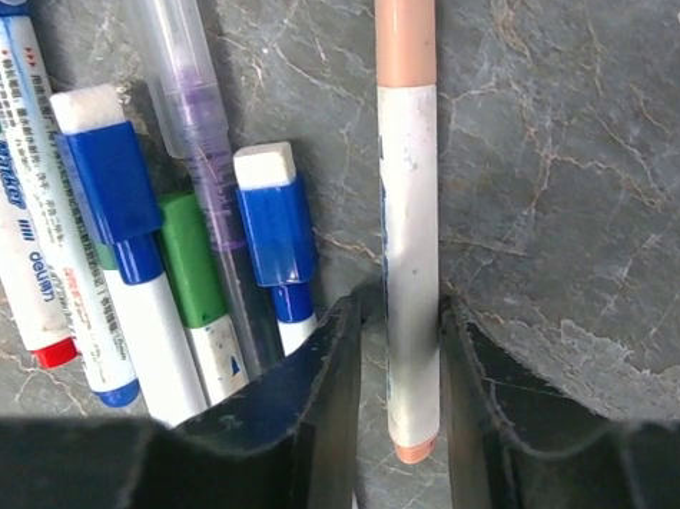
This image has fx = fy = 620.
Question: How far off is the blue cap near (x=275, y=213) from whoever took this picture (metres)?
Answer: roughly 0.131 m

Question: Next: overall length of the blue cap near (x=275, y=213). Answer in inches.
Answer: roughly 0.8 in

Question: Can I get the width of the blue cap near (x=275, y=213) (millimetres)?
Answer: roughly 14 mm

